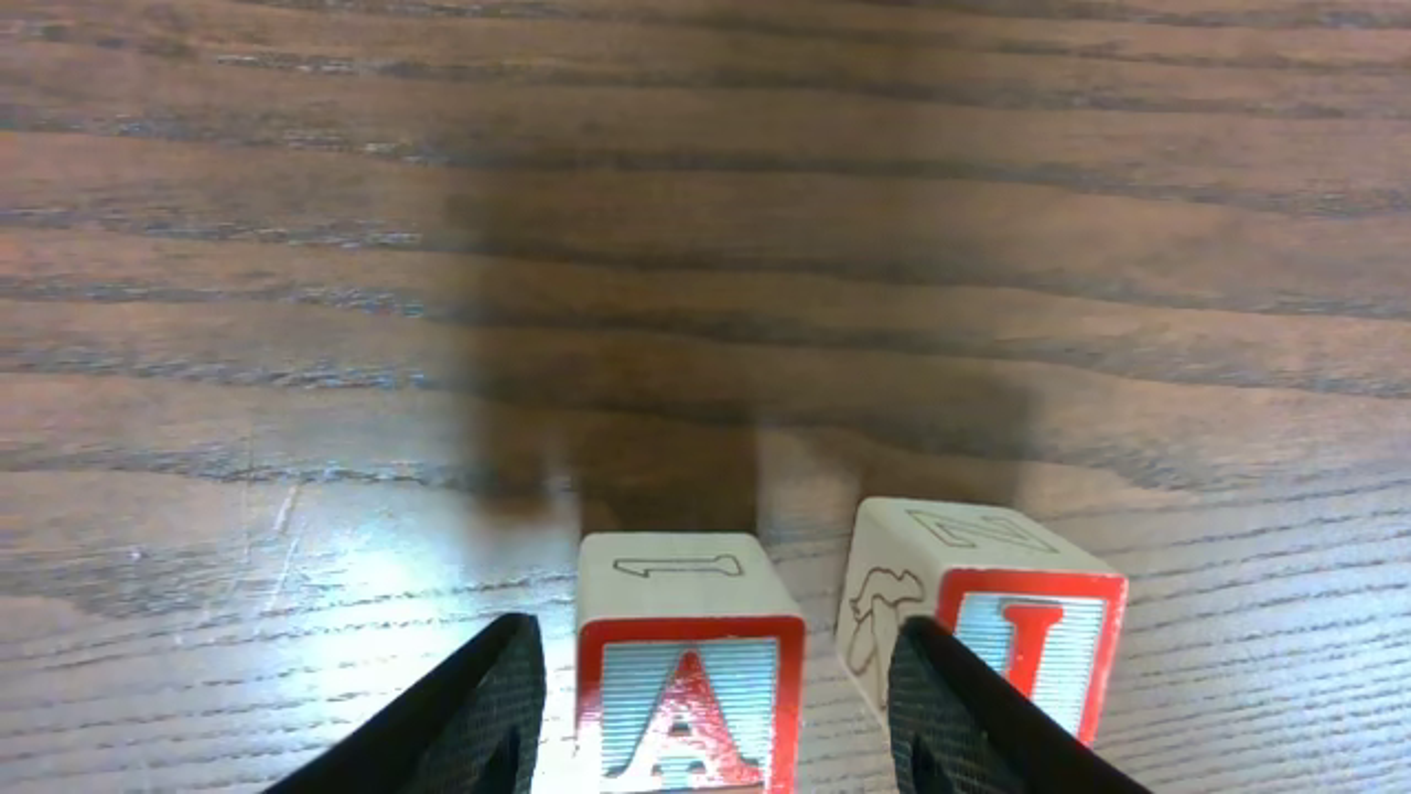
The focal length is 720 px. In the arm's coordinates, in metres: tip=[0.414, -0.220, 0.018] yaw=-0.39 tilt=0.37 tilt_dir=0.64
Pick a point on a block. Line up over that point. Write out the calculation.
Block: at (688, 647)
Spot straight below the gripper: (703, 651)
Offset right in the image ≈ -0.002 m
Offset up in the image ≈ 0.003 m
Image right, in the arm's axes = (cos(yaw), sin(yaw)) = (cos(-0.39), sin(-0.39)) = (0.925, -0.380)
Image up, in the arm's axes = (-sin(yaw), cos(yaw)) = (0.380, 0.925)
Move = offset right × image right + offset up × image up = -0.002 × (0.925, -0.380) + 0.003 × (0.380, 0.925) = (-0.001, 0.004) m
Target = tip + move = (0.414, -0.220) + (-0.001, 0.004) = (0.413, -0.216) m
Length of the move = √((-0.001)² + 0.004²) = 0.004 m
Lined up to begin with (within 0.02 m)? 0.004 < 0.02, so yes
